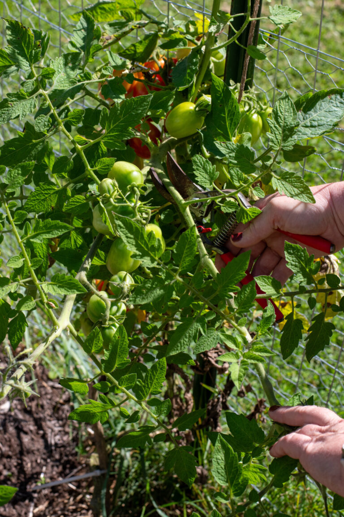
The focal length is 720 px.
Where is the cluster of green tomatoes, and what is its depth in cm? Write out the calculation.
Location: (118, 252)
Edge pixels: (105, 347), (126, 163)
Size in pixels = √((126 − 105)² + (347 − 163)²) = 185 px
Actual size ≈ 18.1 cm
Distance = focal length × actual size ÷ size in pixels = 720 × 18.1 ÷ 185 = 70.4 cm
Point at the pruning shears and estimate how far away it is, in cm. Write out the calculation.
Location: (228, 225)
Edge pixels: (151, 168), (327, 253)
Size in pixels = √((327 − 151)² + (253 − 168)²) = 195 px
Actual size ≈ 21.5 cm
Distance = focal length × actual size ÷ size in pixels = 720 × 21.5 ÷ 195 = 79.4 cm
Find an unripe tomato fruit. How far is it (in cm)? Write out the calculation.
Location: (121, 258)
Edge pixels: (112, 243), (129, 272)
Size in pixels = √((129 − 112)² + (272 − 243)²) = 34 px
Actual size ≈ 3.3 cm
Distance = focal length × actual size ÷ size in pixels = 720 × 3.3 ÷ 34 = 69.9 cm
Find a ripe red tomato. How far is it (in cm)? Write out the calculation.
Location: (142, 146)
Edge pixels: (136, 155), (154, 125)
Size in pixels = √((154 − 136)² + (155 − 125)²) = 35 px
Actual size ≈ 4.1 cm
Distance = focal length × actual size ÷ size in pixels = 720 × 4.1 ÷ 35 = 84.3 cm
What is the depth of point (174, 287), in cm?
66.4
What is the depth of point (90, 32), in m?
0.77
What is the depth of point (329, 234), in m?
0.80
